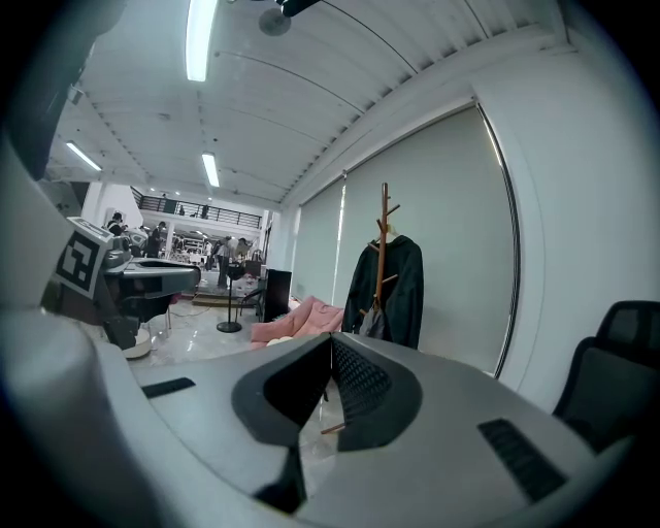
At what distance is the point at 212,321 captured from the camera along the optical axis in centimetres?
243.6

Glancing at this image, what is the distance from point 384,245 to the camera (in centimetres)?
86.5

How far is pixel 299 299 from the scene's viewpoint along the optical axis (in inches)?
118.93

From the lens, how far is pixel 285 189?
3.766 m

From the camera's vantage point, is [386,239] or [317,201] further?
[317,201]

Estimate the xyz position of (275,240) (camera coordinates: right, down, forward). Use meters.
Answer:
(-1.731, -0.593, 4.541)

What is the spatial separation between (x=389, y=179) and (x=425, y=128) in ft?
2.169

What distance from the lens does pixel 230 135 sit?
1.807m

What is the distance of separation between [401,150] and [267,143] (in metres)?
2.082

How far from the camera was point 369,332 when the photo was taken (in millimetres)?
749

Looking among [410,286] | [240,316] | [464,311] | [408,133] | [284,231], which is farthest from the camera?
[284,231]

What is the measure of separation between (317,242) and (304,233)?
684mm

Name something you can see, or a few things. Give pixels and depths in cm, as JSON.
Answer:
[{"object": "jacket", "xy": [404, 276], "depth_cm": 67.3}]

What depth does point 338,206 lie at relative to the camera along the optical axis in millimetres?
2318

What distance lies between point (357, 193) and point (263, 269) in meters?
3.667

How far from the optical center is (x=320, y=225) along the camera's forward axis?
107.44 inches

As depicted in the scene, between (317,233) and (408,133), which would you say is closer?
(408,133)

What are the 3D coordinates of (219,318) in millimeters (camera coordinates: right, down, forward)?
(-2303, 1171, 2639)
